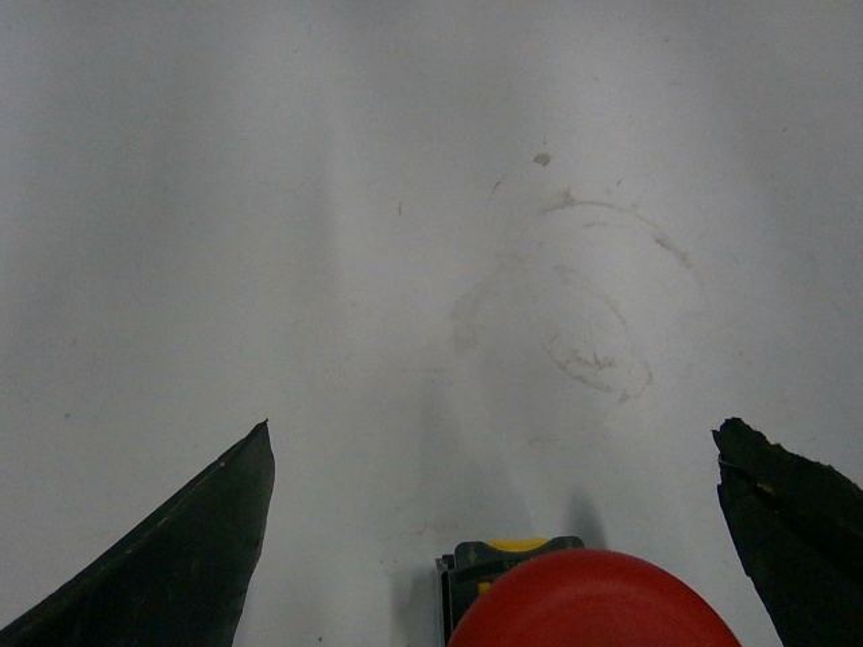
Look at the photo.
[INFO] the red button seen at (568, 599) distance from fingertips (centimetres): 3.4
